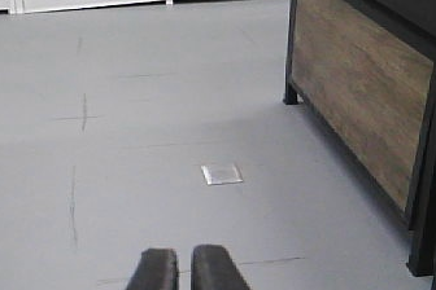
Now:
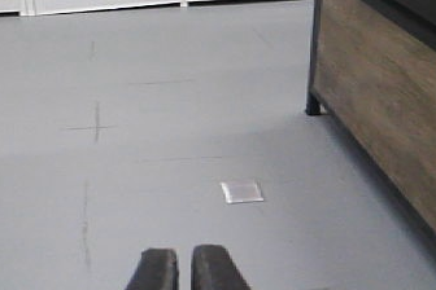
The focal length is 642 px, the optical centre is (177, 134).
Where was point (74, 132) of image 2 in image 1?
[62, 122]
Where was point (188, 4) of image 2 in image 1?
[173, 2]
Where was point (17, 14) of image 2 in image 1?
[6, 12]
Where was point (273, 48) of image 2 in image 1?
[254, 43]
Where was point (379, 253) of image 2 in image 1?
[348, 227]
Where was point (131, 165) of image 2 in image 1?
[117, 151]
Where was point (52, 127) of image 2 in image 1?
[41, 117]
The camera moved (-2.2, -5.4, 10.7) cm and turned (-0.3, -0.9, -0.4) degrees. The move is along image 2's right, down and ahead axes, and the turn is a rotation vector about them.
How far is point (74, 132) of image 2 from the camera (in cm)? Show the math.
In image 1: (62, 122)
Lens distortion: small
Corrected for the turn = (62, 122) rotated by (0.3, 0.9, 0.4) degrees = (72, 118)
Disparity in y = 118 - 132 = -14 px
Pixels from centre = 118 - 134 = -16 px
Depth = (focal length · move down - pixels from centre · move ahead) / disparity = (642 · (-5.4) - (-16) · 10.7) / (-14) = (-3466.8 - (-171.2)) / (-14) = -3295.6 / (-14) = 235.4 cm
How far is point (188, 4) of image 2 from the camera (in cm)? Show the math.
In image 1: (173, 2)
Lens distortion: small
Corrected for the turn = (173, 2) rotated by (0.3, 0.9, 0.4) degrees = (184, -2)
Disparity in y = -2 - 4 = -6 px, too small to triangulate
Depth ≈ 386.8 cm
